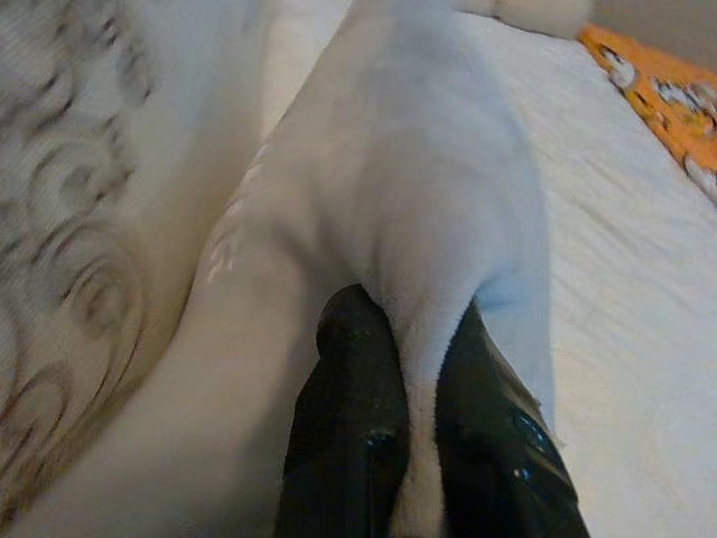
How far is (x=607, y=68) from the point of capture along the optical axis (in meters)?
0.933

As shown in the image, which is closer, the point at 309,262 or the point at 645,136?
the point at 309,262

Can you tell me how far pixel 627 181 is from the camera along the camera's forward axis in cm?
69.3

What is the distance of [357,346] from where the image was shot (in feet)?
0.223

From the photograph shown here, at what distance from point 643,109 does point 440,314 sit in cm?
100.0

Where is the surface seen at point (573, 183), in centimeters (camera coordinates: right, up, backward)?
(29.7, 12.3, -63.7)

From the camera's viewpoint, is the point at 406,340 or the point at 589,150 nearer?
the point at 406,340

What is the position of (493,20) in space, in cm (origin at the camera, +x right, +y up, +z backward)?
(26.6, 50.4, -91.0)

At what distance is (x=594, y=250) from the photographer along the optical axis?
55.5 centimetres

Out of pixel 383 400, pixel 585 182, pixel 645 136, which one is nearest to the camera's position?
pixel 383 400

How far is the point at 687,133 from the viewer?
2.774ft

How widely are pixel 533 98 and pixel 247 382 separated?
0.793 m

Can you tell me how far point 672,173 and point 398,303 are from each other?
86.7cm

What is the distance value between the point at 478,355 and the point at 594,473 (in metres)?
0.380

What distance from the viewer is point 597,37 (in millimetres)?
1008

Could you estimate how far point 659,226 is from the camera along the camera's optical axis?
637 millimetres

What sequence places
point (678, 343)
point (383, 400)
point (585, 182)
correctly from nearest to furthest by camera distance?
point (383, 400) → point (678, 343) → point (585, 182)

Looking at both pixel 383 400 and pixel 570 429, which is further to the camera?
pixel 570 429

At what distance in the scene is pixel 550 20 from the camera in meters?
0.939

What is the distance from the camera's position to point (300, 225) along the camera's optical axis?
0.397 ft

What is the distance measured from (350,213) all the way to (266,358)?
0.143 ft

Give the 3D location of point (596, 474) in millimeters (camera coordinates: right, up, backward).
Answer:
(191, -166, -368)

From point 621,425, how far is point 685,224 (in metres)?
0.409
